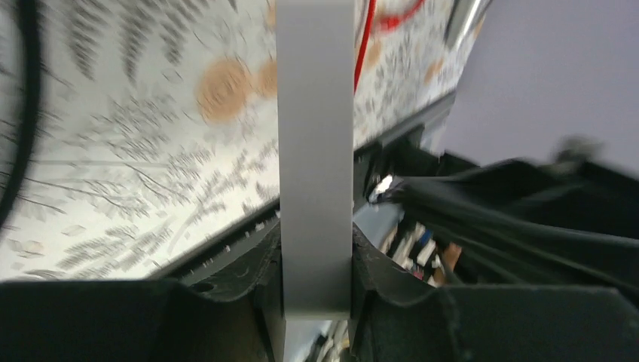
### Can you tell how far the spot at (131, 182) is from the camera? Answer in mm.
171 mm.

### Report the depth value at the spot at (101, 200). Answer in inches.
6.4 in.

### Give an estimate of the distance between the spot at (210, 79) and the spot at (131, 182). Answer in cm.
7.0 cm.

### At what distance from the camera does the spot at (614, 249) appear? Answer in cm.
9.9 cm.

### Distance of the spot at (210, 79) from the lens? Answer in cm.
18.2 cm.

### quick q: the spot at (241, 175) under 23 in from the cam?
Yes.

